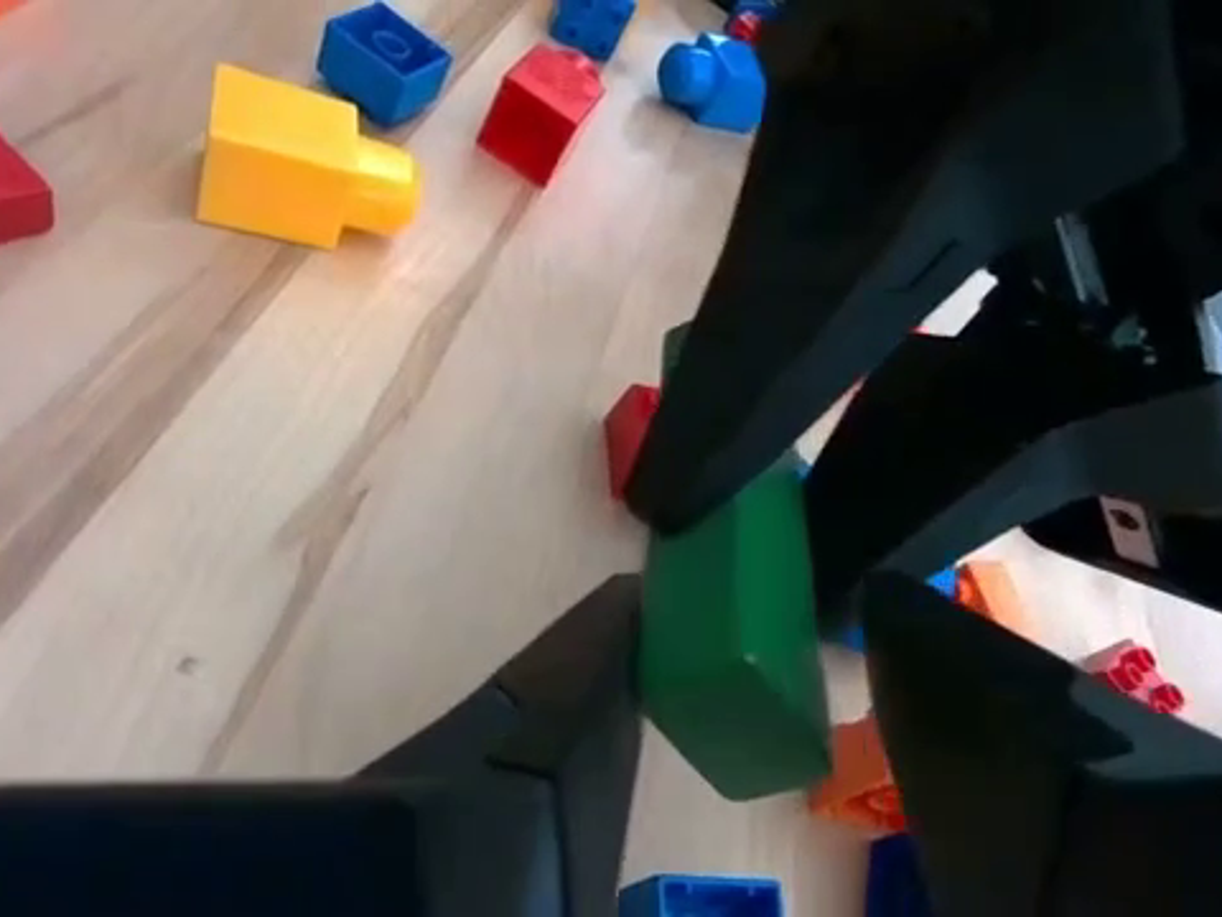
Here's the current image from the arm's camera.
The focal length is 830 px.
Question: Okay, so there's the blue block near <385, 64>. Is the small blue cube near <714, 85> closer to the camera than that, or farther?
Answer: farther

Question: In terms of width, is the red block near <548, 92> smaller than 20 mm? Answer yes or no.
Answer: no

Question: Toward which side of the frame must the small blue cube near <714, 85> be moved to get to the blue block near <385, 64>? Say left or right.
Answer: left

